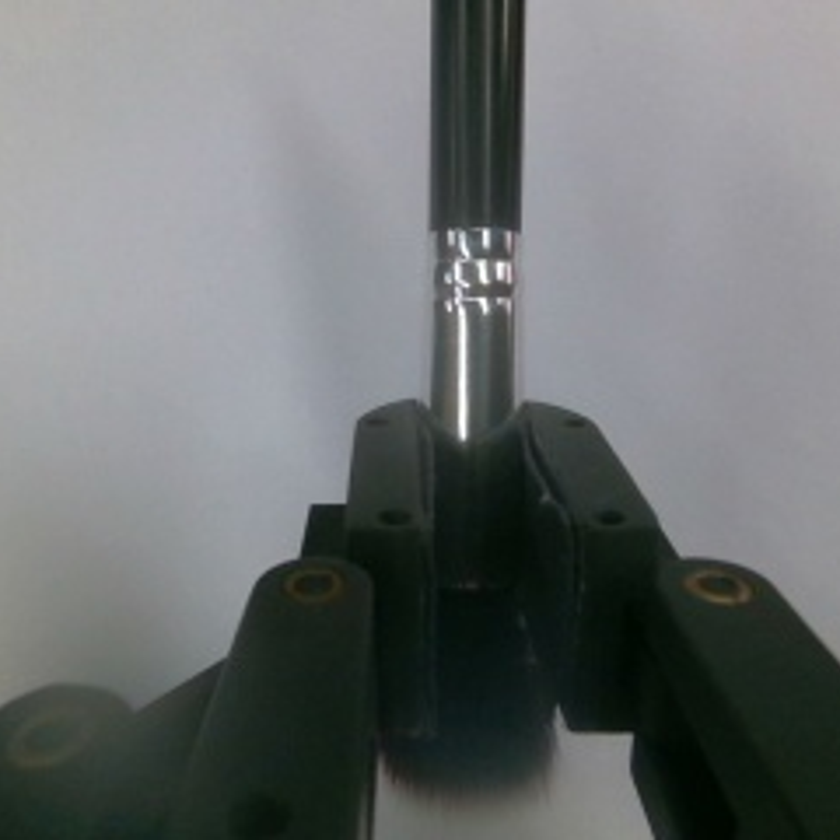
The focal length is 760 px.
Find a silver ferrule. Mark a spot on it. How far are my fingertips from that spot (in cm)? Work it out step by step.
Where the fingertips would meet: at (461, 476), depth ≈ 11.2 cm
Silver ferrule: at (470, 393), depth ≈ 9.2 cm
Ahead = object depth − fingertip depth = 9.2 − 11.2 = -2.0 cm
Right of the fingertips ≈ 0.0 cm
Down from the fingertips ≈ -1.1 cm
Straight-line distance = √(ahead² + right² + down²) = √((-2.0)² + 0.0² + (-1.1)²) = 2.3 cm
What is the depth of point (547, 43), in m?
0.201
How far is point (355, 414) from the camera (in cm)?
16.7
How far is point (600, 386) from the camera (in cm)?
16.9
